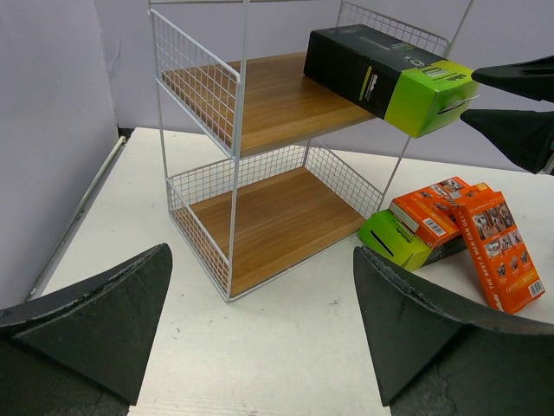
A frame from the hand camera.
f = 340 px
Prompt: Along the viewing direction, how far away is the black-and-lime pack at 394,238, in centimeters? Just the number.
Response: 53.7

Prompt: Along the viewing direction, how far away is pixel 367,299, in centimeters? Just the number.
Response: 12.9

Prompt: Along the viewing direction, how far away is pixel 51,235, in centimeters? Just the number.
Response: 53.3

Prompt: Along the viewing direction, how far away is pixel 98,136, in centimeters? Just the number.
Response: 66.3

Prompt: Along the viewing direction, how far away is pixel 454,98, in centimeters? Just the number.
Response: 34.7

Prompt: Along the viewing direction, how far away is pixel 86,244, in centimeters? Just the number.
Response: 51.0

